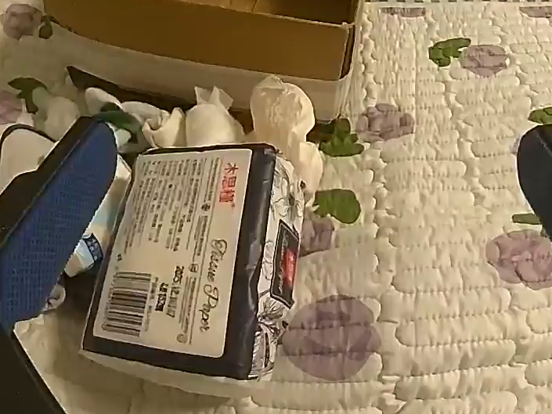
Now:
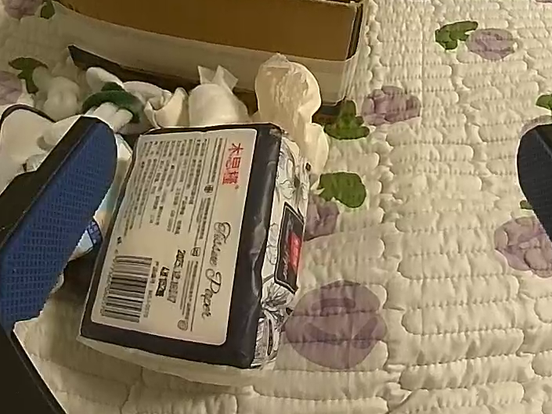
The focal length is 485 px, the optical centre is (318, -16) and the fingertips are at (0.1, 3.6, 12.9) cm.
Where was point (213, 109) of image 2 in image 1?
[209, 128]
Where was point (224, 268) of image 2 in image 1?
[221, 284]
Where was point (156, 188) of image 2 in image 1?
[154, 206]
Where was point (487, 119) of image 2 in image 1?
[479, 135]
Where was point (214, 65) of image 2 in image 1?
[210, 85]
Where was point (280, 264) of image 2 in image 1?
[276, 280]
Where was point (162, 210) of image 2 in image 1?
[161, 227]
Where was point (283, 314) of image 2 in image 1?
[279, 327]
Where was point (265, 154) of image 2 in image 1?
[260, 173]
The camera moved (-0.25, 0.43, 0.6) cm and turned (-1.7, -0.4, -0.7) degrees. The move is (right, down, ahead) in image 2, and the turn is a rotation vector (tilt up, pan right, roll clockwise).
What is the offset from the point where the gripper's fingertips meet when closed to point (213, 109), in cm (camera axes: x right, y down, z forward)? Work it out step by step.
Match in image 1: (209, 128)
Lens distortion: small
With the camera's turn undone = (209, 128) rotated by (1.7, 0.4, 0.7) degrees = (212, 111)
Shift in y = 111 - 109 = 2 px, too small to triangulate
Depth: about 25.7 cm
Right of the camera: about -5.8 cm
Down from the camera: about 6.9 cm
Offset = (right, down, depth) - fingertips = (-5.8, 6.9, 25.7) - (0.1, 3.6, 12.9) = (-5.9, 3.3, 12.8) cm
Would closing now pinch that exact spot? no
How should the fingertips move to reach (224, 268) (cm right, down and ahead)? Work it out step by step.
Match in image 1: (221, 284)
Lens distortion: too large to triangulate
Depth: about 15.9 cm
Right of the camera: about -3.6 cm
Down from the camera: about 10.8 cm
Offset = (right, down, depth) - fingertips = (-3.6, 10.8, 15.9) - (0.1, 3.6, 12.9) = (-3.7, 7.2, 3.0) cm
Would closing now pinch that exact spot? no
